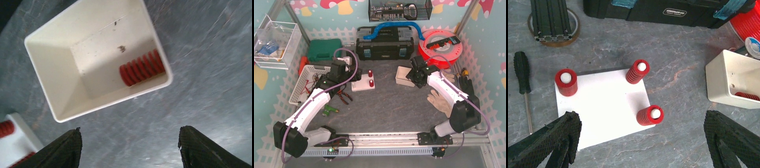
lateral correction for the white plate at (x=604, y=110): left
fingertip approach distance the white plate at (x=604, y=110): 0.16 m
